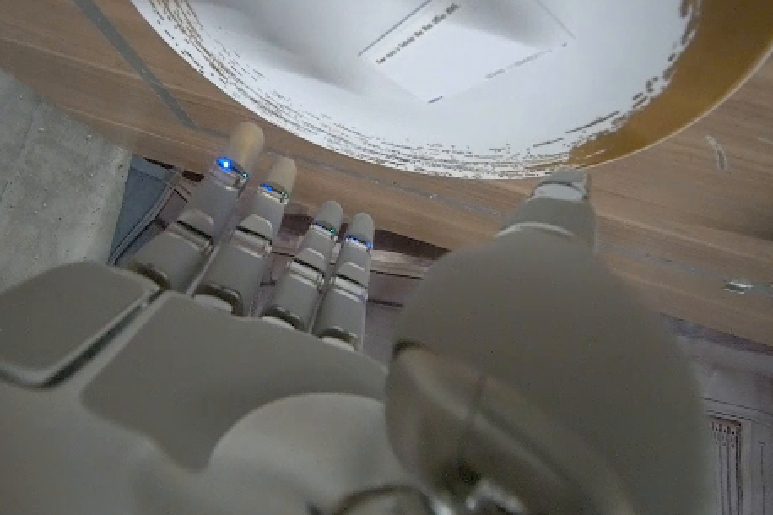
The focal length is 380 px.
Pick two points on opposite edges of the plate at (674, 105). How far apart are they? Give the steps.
Real size ≈ 26.0 cm
Opposite edges: (172, 48), (772, 48)
Apparent size = 772 - 172 = 600 px
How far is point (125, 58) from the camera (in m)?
0.301
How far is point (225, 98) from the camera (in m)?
0.316
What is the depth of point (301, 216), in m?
0.676
